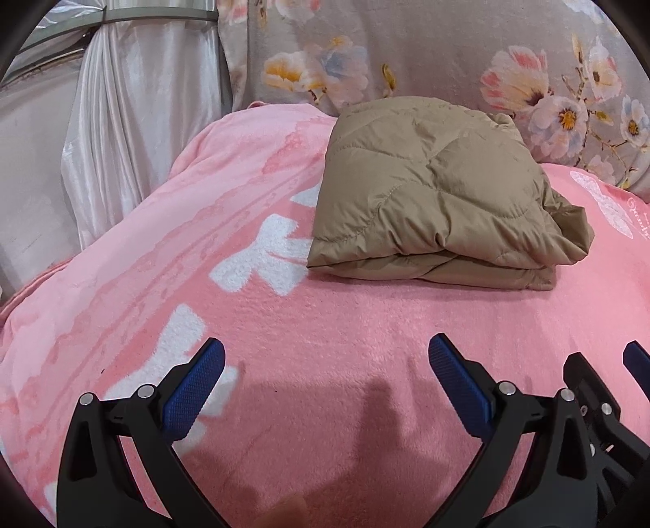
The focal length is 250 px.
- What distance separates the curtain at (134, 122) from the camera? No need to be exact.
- 32cm
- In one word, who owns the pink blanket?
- Unknown
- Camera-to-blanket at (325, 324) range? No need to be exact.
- 17cm
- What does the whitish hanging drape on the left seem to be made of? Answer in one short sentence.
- It seems to be made of a shiny, satin-like fabric.
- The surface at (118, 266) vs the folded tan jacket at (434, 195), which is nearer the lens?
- the folded tan jacket at (434, 195)
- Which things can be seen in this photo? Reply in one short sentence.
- A folded puffy tan item, a pink blanket with white shapes, a floral cloth, a shiny whitish curtain and black gripper parts with blue pads are in view.
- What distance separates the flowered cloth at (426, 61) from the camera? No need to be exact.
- 38cm
